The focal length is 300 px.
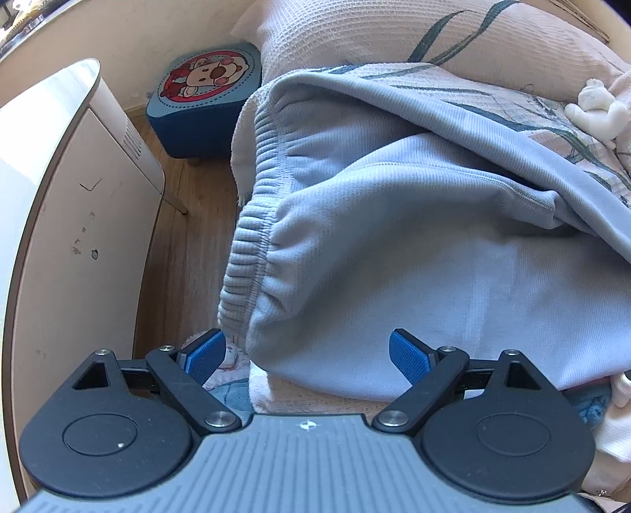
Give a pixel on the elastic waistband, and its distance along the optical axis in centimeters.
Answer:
(252,236), 18.5 centimeters

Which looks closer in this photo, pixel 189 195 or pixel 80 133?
pixel 80 133

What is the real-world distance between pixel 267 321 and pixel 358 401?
3.28 inches

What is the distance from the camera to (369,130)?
217mm

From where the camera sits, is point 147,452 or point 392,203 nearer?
point 147,452

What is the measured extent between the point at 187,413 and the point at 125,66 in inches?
34.98

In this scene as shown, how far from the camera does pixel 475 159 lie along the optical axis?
0.193 meters

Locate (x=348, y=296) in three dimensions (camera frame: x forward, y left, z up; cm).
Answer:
(19.1, -2.7, -2.1)

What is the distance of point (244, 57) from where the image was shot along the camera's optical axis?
1.754 feet

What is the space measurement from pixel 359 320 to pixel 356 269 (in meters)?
0.033

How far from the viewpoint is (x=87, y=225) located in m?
0.284

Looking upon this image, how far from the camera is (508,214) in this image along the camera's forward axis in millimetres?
180

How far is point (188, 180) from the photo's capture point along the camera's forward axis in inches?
27.50

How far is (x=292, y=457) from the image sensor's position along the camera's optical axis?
48 mm

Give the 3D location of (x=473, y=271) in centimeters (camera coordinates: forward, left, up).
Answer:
(18.1, -11.5, -0.5)

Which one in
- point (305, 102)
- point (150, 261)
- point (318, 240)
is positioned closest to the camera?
point (318, 240)

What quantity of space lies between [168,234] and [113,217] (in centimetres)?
32.8

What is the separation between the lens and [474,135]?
182mm
